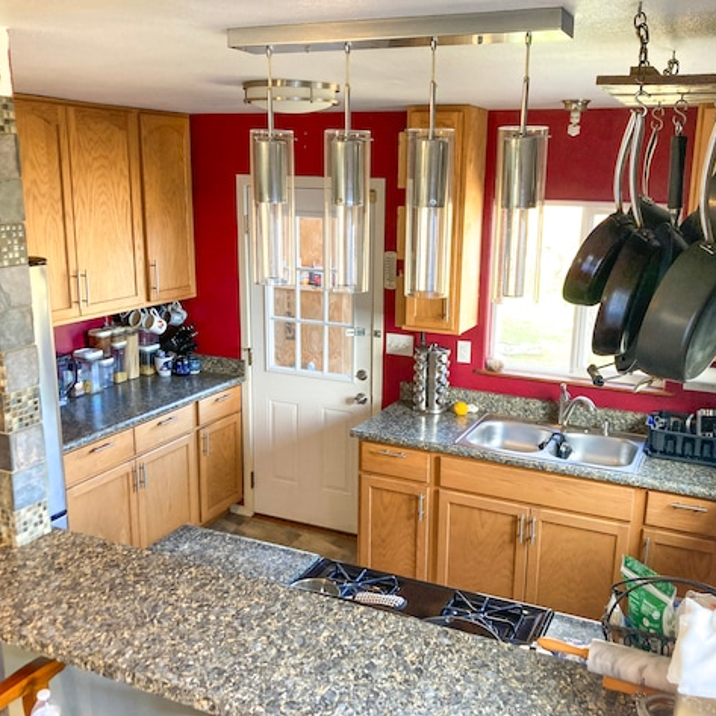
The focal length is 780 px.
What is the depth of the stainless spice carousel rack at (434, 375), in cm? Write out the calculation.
Endpoints: (433, 343), (430, 414)
True size ≈ 36.9 cm
Size in the image = sqrt((433 - 430)^2 + (414 - 343)^2) = 71 px
Distance = focal length * true size / size in the image = 780 * 36.9 / 71 = 405.4 cm
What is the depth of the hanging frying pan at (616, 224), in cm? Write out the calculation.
Endpoints: (640, 114), (565, 301)
True size ≈ 38.5 cm
Size in the image = sqrt((640 - 565)^2 + (301 - 114)^2) = 201 px
Distance = focal length * true size / size in the image = 780 * 38.5 / 201 = 149.4 cm
